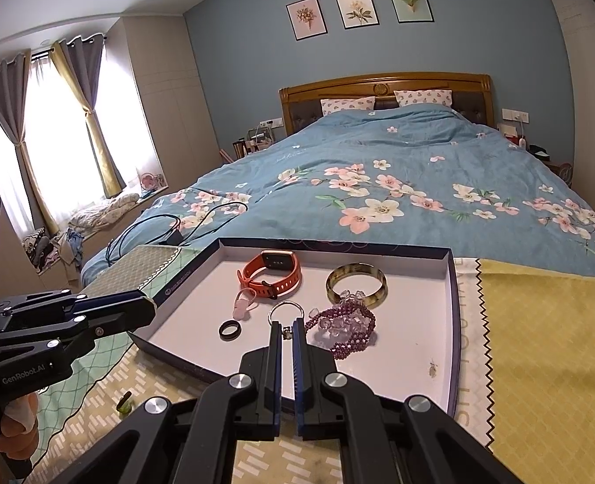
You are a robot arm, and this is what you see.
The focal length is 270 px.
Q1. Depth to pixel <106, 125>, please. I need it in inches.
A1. The camera is 74.6in from pixel <106, 125>.

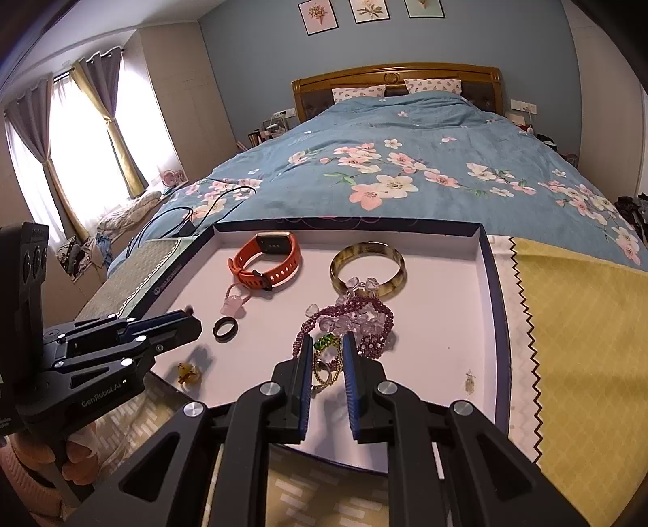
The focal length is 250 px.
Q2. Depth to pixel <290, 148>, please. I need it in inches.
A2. The camera is 36.2in from pixel <290, 148>.

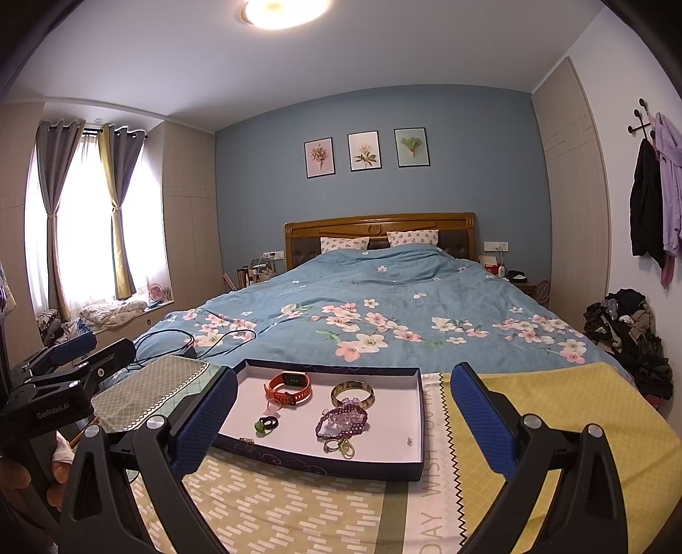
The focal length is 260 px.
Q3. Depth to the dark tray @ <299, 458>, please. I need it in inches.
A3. The camera is 8.8in from the dark tray @ <299, 458>.

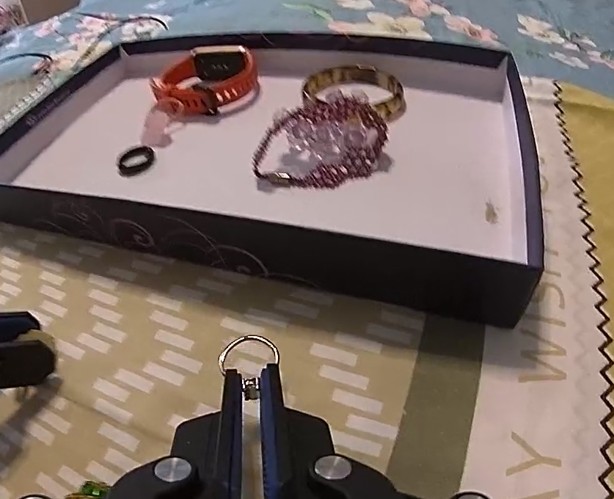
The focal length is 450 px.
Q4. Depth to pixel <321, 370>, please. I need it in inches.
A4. The camera is 5.6in from pixel <321, 370>.

